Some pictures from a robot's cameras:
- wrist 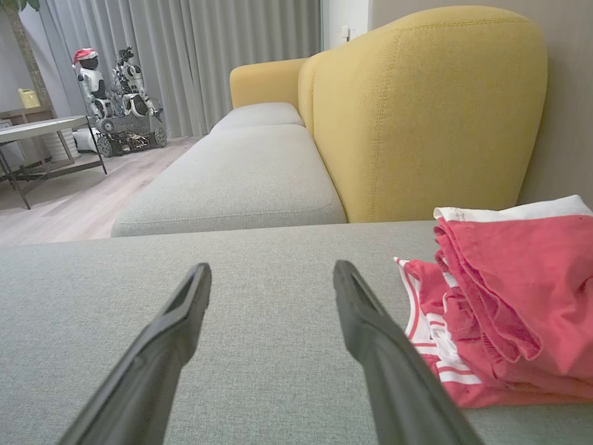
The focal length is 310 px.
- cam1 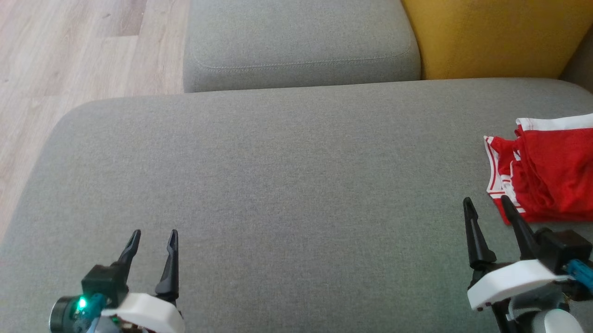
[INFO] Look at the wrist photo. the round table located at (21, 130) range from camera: 169.0 cm
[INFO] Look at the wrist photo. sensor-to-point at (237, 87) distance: 283.6 cm
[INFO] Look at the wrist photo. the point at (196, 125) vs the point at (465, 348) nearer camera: The point at (465, 348)
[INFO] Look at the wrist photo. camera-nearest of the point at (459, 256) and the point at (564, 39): The point at (459, 256)
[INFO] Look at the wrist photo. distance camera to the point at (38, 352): 26.7 cm
